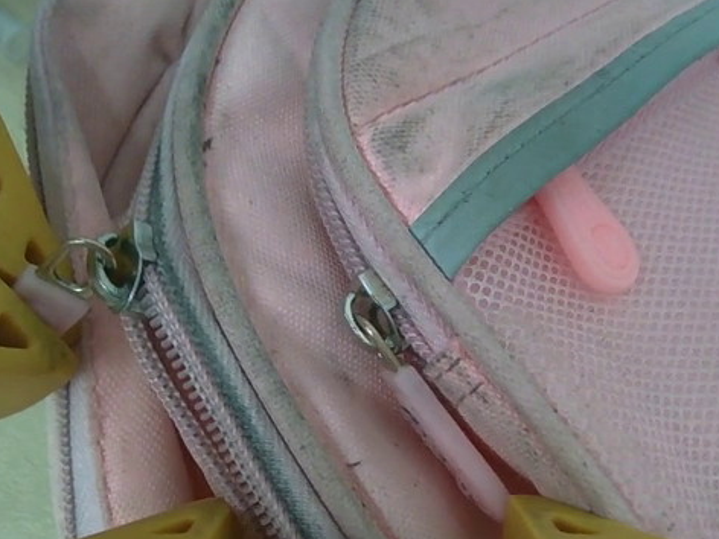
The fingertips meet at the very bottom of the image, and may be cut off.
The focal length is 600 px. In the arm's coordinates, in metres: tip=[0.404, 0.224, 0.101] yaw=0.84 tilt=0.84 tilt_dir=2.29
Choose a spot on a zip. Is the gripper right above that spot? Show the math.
Zip: at (253, 449)
Going straight down, the gripper lands at: (375, 524)
Gap right in the image ≈ -0.019 m
Gap up in the image ≈ 0.010 m
Image right, in the arm's axes = (cos(yaw), sin(yaw)) = (cos(0.84), sin(0.84)) = (0.667, 0.745)
Image up, in the arm's axes = (-sin(yaw), cos(yaw)) = (-0.745, 0.667)
Move = gap right × image right + gap up × image up = -0.019 × (0.667, 0.745) + 0.010 × (-0.745, 0.667) = (-0.020, -0.007) m
Goal = tip + move = (0.404, 0.224) + (-0.020, -0.007) = (0.384, 0.217) m
Length of the move = √((-0.020)² + (-0.007)²) = 0.021 m
Lined up (within 0.02 m)? 0.021 ≥ 0.02, so no
